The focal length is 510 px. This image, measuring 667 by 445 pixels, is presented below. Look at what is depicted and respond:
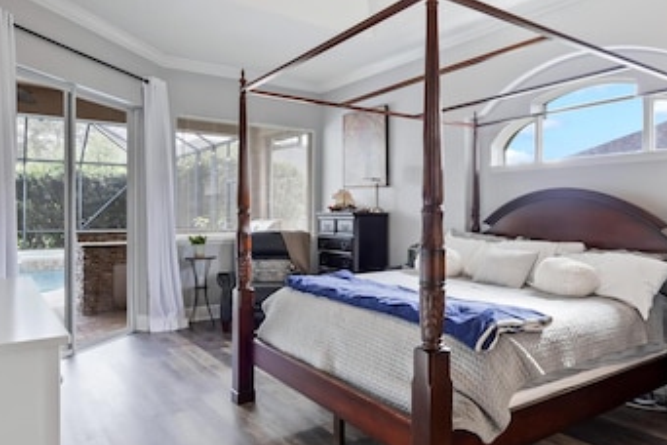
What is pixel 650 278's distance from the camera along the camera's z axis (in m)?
2.61

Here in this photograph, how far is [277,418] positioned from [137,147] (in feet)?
11.4

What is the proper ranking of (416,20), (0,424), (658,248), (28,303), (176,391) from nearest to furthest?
(0,424), (28,303), (658,248), (176,391), (416,20)

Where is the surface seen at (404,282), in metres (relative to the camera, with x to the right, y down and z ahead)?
(0.53, 0.42, 3.54)

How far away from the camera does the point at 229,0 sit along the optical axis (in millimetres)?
4226

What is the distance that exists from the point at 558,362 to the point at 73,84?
4429mm

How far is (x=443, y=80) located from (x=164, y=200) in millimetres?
3006

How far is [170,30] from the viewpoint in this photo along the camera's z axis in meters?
5.00

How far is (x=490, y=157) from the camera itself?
4305 mm

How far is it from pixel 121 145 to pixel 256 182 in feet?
5.41

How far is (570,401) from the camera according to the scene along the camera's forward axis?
2.21m

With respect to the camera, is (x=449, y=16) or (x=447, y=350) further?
(x=449, y=16)

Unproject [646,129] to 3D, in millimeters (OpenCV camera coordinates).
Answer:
(2154, -637, 3169)

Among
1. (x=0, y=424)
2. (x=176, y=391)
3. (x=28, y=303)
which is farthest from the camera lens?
(x=176, y=391)

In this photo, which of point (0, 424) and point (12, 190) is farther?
point (12, 190)

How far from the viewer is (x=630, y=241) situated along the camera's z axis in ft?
10.2

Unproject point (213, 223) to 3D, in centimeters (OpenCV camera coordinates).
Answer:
(-133, 2, 636)

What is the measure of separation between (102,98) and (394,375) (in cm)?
418

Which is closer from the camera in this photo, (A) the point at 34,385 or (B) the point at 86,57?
(A) the point at 34,385

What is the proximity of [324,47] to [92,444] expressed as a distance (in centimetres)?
238

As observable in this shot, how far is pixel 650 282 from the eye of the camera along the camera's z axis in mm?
2596

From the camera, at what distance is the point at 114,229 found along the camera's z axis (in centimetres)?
554

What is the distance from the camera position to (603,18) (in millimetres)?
3330
